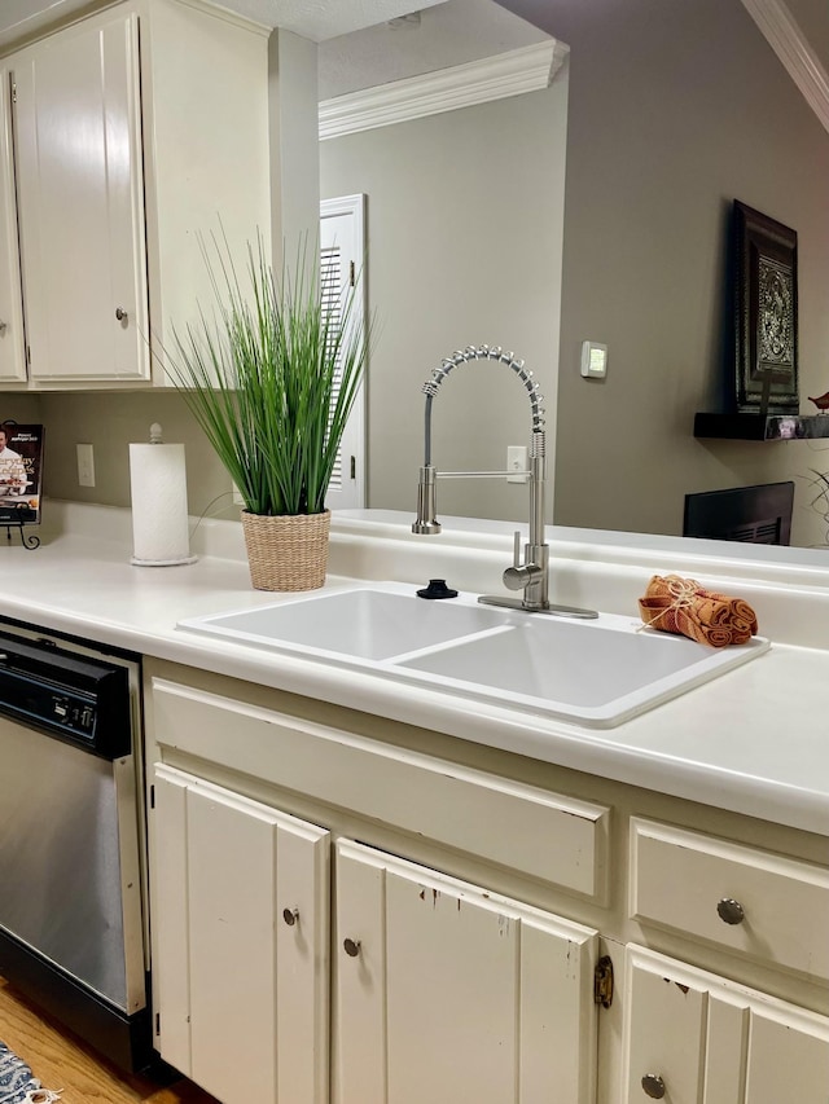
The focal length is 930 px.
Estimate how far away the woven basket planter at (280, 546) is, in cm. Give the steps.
Endpoints: (245, 550), (328, 550)
Physical span ≈ 15.8 cm
Span in pixels = 328 − 245 = 83 px
Depth = focal length × physical span / span in pixels = 930 × 15.8 / 83 = 177.0 cm
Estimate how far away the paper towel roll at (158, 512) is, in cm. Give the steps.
Endpoints: (160, 443), (163, 567)
Physical span ≈ 27.6 cm
Span in pixels = √((163 − 160)² + (567 − 443)²) = 124 px
Depth = focal length × physical span / span in pixels = 930 × 27.6 / 124 = 207.0 cm
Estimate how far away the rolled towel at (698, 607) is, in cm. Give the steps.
Endpoints: (641, 596), (758, 631)
Physical span ≈ 18.0 cm
Span in pixels = √((758 − 641)² + (631 − 596)²) = 122 px
Depth = focal length × physical span / span in pixels = 930 × 18.0 / 122 = 137.2 cm
